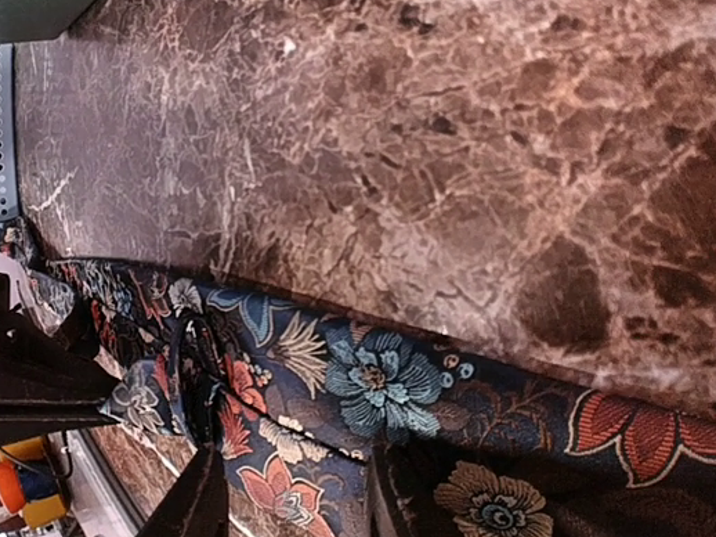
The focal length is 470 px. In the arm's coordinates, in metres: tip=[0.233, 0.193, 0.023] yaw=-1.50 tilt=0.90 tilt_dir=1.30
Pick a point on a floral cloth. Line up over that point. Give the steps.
Floral cloth: at (539, 467)
Where the gripper would land: (336, 446)
Gap right in the image ≈ 0.046 m
Gap up in the image ≈ 0.018 m, ignoring height (the point only appears below the landing spot because of the viewpoint)
Image right, in the arm's axes = (cos(yaw), sin(yaw)) = (cos(-1.50), sin(-1.50)) = (0.071, -0.997)
Image up, in the arm's axes = (-sin(yaw), cos(yaw)) = (0.997, 0.071)
Move = gap right × image right + gap up × image up = 0.046 × (0.071, -0.997) + 0.018 × (0.997, 0.071) = (0.021, -0.045) m
New position = tip + move = (0.233, 0.193) + (0.021, -0.045) = (0.254, 0.148) m
Distance to move = √(0.021² + (-0.045)²) = 0.050 m
Lined up already (within 0.02 m)? 0.050 ≥ 0.02, so no
